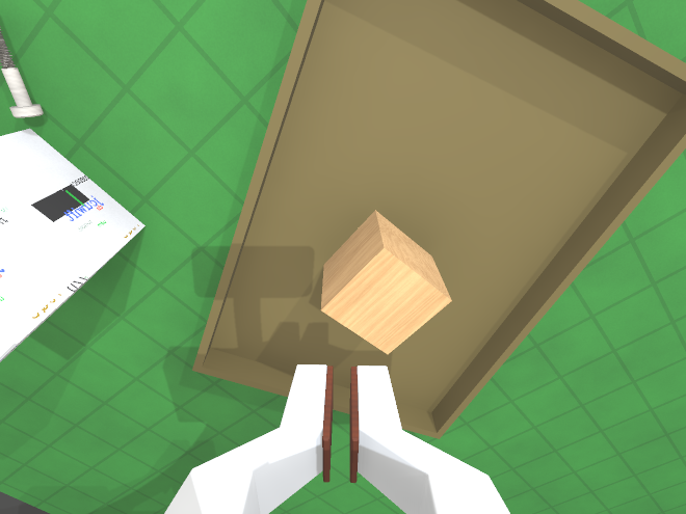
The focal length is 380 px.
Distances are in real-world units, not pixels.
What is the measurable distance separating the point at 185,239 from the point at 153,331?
0.245 feet

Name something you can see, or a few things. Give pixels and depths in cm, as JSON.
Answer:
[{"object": "tray", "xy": [453, 161], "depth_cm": 19.1}, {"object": "cube", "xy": [381, 285], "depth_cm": 17.4}, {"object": "box", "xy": [30, 241], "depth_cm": 15.0}, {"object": "bolt", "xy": [8, 68], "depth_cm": 16.5}]

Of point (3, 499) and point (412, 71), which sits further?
point (3, 499)

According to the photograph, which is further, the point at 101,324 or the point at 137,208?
the point at 101,324

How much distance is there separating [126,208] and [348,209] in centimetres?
12.0

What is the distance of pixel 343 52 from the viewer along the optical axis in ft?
0.55

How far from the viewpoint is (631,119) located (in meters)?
0.18

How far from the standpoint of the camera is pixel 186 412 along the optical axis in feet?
0.93

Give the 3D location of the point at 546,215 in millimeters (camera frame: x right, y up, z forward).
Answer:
(110, 22, 206)

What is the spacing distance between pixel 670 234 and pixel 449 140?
14.3cm

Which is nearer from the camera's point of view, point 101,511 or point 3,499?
point 101,511

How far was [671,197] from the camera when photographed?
20.5 cm

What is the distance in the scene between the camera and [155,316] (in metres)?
0.24

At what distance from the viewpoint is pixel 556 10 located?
5.89 inches

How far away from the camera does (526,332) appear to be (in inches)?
8.77

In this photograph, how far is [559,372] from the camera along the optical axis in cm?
26.6

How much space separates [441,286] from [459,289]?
1.96 inches

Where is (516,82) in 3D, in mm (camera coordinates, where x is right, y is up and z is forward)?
(79, 79, 174)
